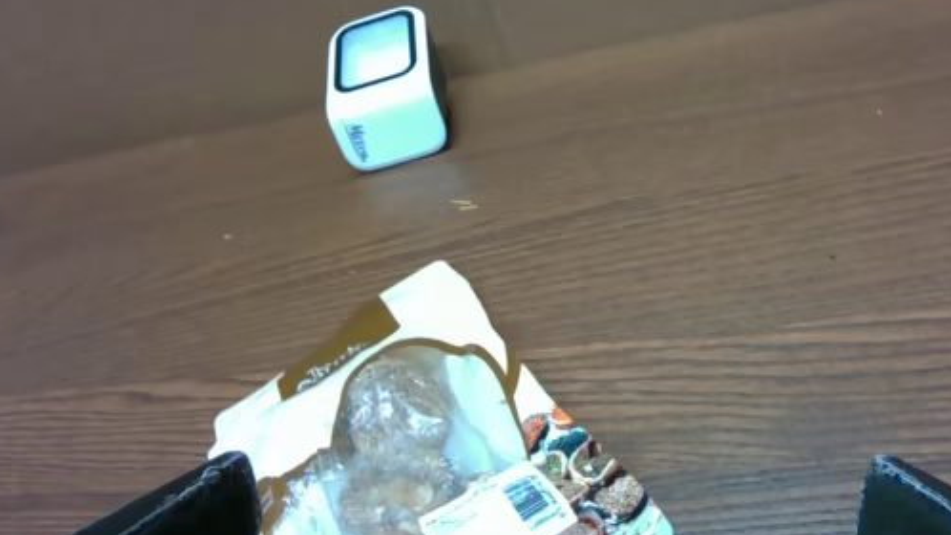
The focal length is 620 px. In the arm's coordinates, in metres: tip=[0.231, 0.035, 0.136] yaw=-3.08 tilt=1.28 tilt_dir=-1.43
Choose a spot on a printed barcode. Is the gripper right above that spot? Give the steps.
Printed barcode: pixel (533, 503)
Going straight down, the gripper lands: below the image
Gap right in the image ≈ -0.039 m
Gap up in the image ≈ 0.061 m
Image right, in the arm's axes = (cos(yaw), sin(yaw)) = (cos(-3.08), sin(-3.08)) = (-0.998, -0.062)
Image up, in the arm's axes = (-sin(yaw), cos(yaw)) = (0.062, -0.998)
Move = gap right × image right + gap up × image up = -0.039 × (-0.998, -0.062) + 0.061 × (0.062, -0.998) = (0.043, -0.058) m
Goal = tip + move = (0.231, 0.035) + (0.043, -0.058) = (0.274, -0.023) m
Length of the move = √(0.043² + (-0.058)²) = 0.072 m
Lined up (within 0.02 m)? 0.072 ≥ 0.02, so no
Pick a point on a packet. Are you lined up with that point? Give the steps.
Packet: pixel (449, 499)
Going straight down, the gripper lands: below the image
Gap right in the image ≈ -0.074 m
Gap up in the image ≈ 0.069 m
Image right, in the arm's axes = (cos(yaw), sin(yaw)) = (cos(-3.08), sin(-3.08)) = (-0.998, -0.062)
Image up, in the arm's axes = (-sin(yaw), cos(yaw)) = (0.062, -0.998)
Move = gap right × image right + gap up × image up = -0.074 × (-0.998, -0.062) + 0.069 × (0.062, -0.998) = (0.078, -0.064) m
Goal = tip + move = (0.231, 0.035) + (0.078, -0.064) = (0.309, -0.029) m
Length of the move = √(0.078² + (-0.064)²) = 0.101 m
Lined up (within 0.02 m)? 0.101 ≥ 0.02, so no
